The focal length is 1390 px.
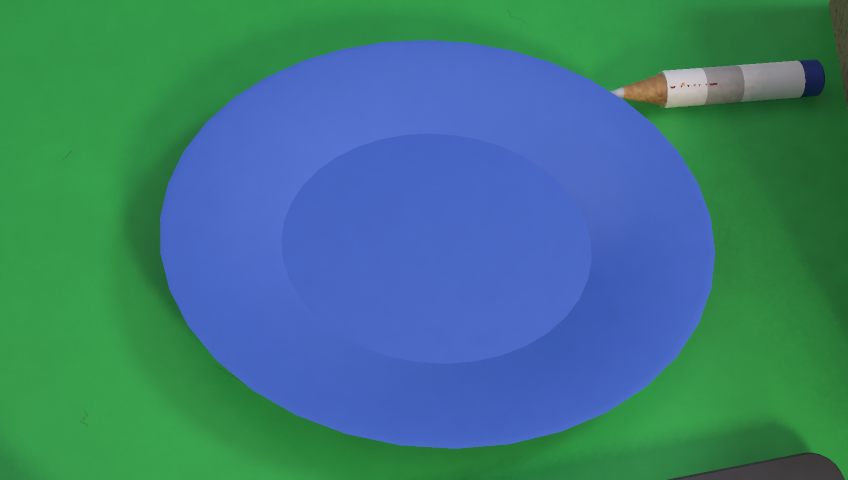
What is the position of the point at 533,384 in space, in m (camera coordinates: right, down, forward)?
(0.039, 0.052, 0.498)

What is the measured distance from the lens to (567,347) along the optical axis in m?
0.514

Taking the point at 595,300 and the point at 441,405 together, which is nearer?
the point at 441,405

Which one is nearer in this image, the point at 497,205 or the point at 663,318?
the point at 663,318

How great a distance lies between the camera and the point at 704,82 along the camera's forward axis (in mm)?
609

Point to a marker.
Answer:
(728, 84)

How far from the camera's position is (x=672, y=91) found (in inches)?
23.89

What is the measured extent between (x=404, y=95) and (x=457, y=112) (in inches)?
0.95

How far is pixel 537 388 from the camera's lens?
0.496m

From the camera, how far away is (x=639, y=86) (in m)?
0.609

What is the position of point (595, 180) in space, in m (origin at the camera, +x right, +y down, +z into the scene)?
(0.071, -0.025, 0.574)

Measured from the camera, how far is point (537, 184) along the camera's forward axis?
57.7 centimetres

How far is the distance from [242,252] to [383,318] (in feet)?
0.201

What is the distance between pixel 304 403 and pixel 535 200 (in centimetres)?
14.4

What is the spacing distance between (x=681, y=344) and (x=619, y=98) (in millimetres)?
134

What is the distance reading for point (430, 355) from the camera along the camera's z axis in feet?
1.685

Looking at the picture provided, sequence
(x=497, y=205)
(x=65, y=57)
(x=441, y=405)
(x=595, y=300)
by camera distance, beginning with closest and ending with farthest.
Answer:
1. (x=441, y=405)
2. (x=595, y=300)
3. (x=497, y=205)
4. (x=65, y=57)

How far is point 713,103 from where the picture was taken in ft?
2.021
